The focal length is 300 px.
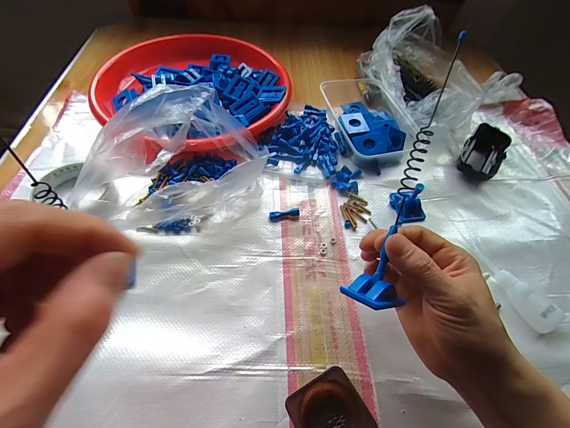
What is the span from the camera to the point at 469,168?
1.346 ft

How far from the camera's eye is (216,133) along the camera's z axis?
387 millimetres

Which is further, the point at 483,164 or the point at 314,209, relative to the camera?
the point at 483,164

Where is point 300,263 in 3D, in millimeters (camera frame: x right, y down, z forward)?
(17, 55, 336)

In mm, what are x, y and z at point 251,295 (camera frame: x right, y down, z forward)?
(-35, 84, 311)

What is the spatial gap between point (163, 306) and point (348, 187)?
0.262 meters

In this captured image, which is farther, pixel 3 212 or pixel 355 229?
pixel 355 229

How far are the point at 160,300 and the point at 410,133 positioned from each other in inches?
15.58

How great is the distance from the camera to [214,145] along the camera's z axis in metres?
0.391

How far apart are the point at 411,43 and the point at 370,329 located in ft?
1.786

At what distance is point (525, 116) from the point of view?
52.2cm

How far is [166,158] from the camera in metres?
0.347

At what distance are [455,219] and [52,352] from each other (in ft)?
1.365

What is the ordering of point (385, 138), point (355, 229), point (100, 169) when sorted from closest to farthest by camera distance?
point (100, 169), point (355, 229), point (385, 138)

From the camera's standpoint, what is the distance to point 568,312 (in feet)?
1.088

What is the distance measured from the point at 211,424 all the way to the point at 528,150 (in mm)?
575

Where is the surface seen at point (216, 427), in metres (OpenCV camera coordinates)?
(-0.054, 0.169, 0.239)

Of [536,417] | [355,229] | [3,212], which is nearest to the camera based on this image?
[3,212]

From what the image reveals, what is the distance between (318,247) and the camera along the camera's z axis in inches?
13.66

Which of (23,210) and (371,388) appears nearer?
(23,210)

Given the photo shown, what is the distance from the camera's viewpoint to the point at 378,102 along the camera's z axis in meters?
0.509

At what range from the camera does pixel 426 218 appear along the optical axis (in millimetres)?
394

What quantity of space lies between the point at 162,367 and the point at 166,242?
0.133m
